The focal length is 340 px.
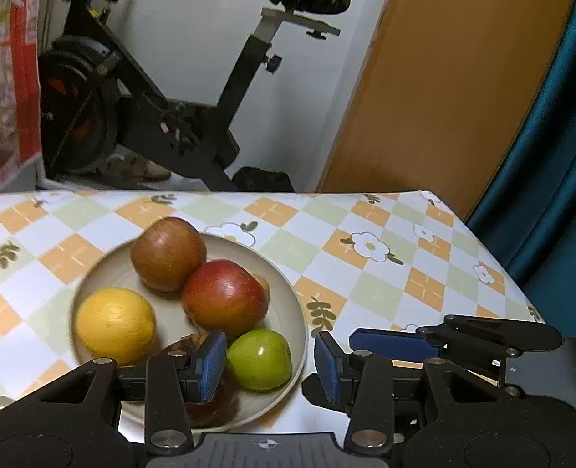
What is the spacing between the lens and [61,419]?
5.5cm

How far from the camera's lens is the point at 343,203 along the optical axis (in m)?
0.496

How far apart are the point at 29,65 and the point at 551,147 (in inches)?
49.96

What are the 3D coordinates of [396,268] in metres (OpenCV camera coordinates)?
(0.136, 0.042, 0.408)

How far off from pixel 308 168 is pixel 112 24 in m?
0.946

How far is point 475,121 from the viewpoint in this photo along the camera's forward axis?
1.702ft

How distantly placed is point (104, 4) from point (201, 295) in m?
0.973

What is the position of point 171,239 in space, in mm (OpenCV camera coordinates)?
(-92, 4, 259)

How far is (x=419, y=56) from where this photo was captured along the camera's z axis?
1.546 feet

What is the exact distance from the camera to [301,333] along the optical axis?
0.888 ft

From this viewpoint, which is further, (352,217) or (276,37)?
(276,37)

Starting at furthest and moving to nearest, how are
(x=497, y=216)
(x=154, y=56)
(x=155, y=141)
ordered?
(x=154, y=56), (x=155, y=141), (x=497, y=216)

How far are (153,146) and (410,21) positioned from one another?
818 millimetres

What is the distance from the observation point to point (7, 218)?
0.963 feet

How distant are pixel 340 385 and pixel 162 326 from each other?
0.201m

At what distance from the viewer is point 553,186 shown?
0.496 m

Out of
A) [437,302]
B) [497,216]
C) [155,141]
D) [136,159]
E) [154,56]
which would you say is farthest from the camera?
[136,159]

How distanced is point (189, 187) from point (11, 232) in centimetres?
94.9

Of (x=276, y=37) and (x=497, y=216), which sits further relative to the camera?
(x=276, y=37)

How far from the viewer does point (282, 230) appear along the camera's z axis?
404 mm

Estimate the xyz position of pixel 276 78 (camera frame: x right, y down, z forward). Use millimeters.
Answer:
(-33, -533, 1079)

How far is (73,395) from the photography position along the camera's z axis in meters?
0.073
